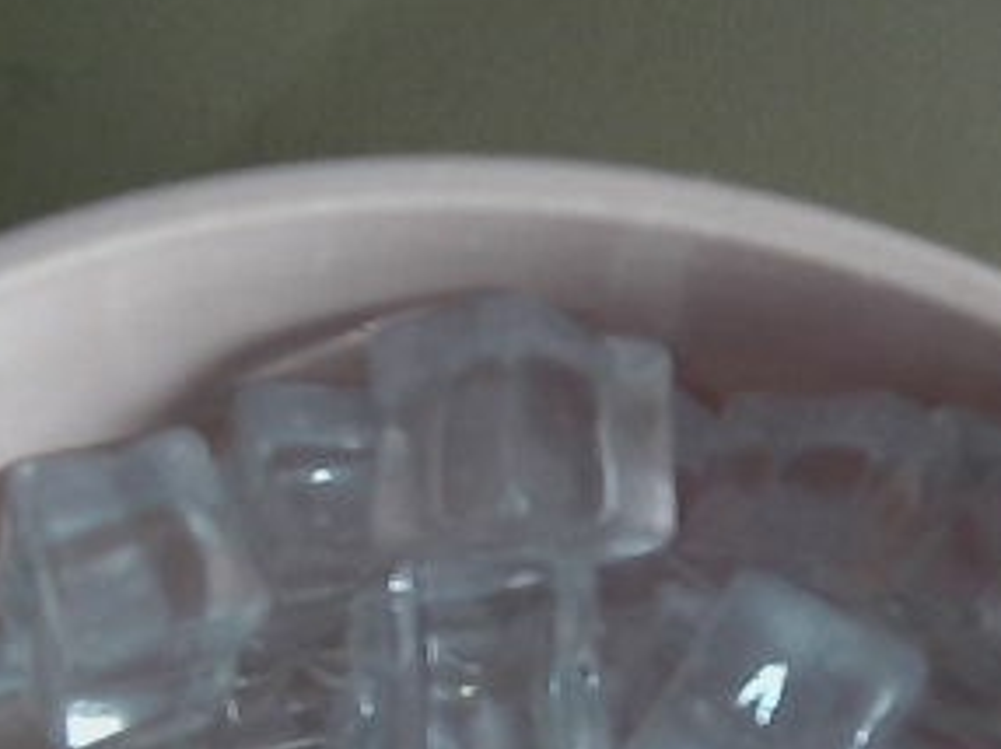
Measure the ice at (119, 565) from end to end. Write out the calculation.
True size: about 2.9 cm
Edge pixels: (85, 453), (167, 717)
Apparent size = sqrt((167 - 85)^2 + (717 - 453)^2) = 276 px
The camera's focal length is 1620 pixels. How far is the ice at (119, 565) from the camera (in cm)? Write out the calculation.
Distance from the camera = focal length * true size / apparent size = 1620 * 2.9 / 276 = 17.0 cm
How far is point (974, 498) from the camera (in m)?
0.148
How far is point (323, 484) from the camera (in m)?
0.159
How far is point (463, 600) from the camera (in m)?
0.159
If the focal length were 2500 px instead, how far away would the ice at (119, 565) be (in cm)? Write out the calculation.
Distance from the camera = focal length * true size / apparent size = 2500 * 2.9 / 276 = 26.3 cm
